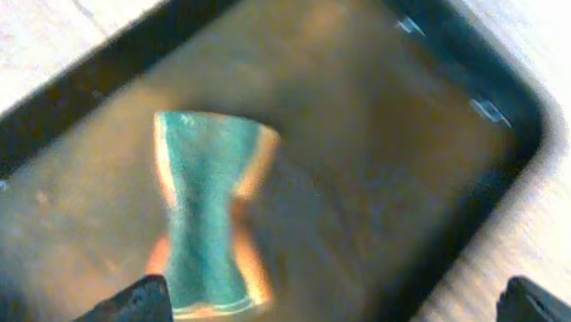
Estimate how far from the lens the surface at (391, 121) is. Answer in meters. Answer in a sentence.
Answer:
The estimated depth of the surface at (391, 121) from the camera is 0.266 m.
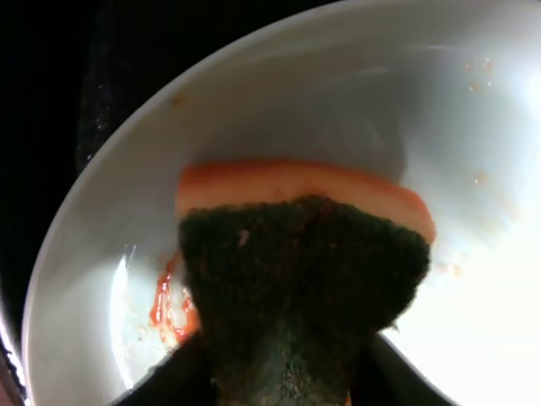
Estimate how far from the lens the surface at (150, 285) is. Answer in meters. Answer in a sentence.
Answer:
The estimated depth of the surface at (150, 285) from the camera is 0.101 m.
